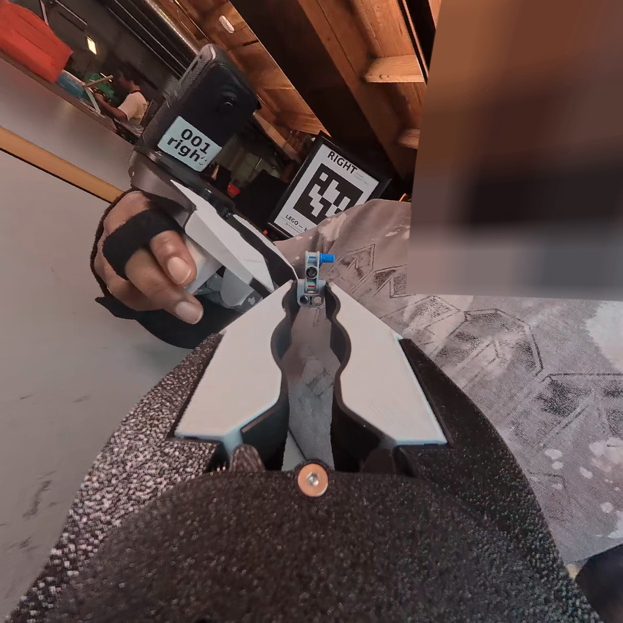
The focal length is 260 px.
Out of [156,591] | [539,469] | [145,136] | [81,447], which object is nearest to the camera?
[156,591]

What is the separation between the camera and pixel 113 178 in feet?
1.835

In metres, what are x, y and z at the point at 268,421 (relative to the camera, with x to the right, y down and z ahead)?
(-0.011, 0.029, 0.069)

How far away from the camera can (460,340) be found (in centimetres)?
22.6

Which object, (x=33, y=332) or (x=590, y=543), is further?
(x=33, y=332)

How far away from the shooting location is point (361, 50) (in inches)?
140.50

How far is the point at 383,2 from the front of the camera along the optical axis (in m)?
2.884

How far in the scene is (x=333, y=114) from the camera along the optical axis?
4.043 metres

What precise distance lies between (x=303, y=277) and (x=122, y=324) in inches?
9.02

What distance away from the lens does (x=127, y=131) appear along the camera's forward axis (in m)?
2.608

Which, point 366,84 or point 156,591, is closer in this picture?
point 156,591

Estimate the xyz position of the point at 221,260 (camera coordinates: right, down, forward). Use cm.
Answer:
(-4.9, -2.8, 14.3)

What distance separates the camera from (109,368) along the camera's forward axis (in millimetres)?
207

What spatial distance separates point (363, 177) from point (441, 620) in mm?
835

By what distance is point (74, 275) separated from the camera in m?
0.275

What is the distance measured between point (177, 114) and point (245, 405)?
216 millimetres

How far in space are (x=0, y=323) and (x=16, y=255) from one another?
0.107m
